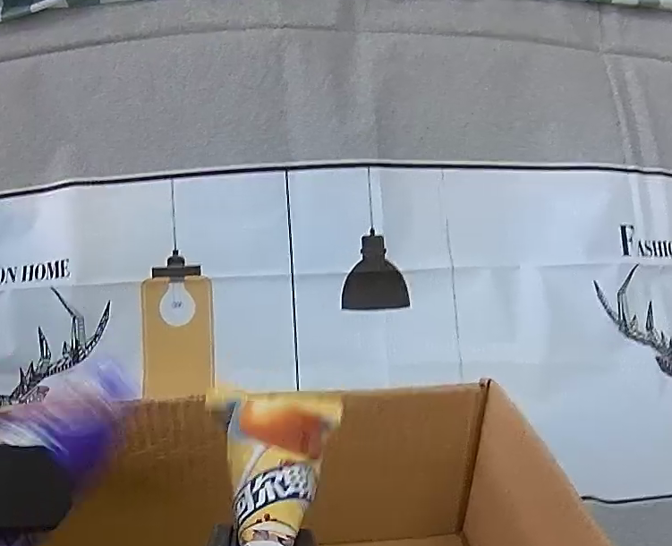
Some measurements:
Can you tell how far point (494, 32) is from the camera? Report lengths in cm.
It's roughly 59.6 cm from the lens.

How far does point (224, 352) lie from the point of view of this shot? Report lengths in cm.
It's 55.1 cm away.

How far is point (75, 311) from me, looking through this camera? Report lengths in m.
About 0.539 m from the camera.

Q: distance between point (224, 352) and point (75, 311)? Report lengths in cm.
Roughly 13.3 cm in a straight line.

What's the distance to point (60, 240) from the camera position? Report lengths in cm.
Its depth is about 54.5 cm.

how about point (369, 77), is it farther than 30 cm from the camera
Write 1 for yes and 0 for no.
1

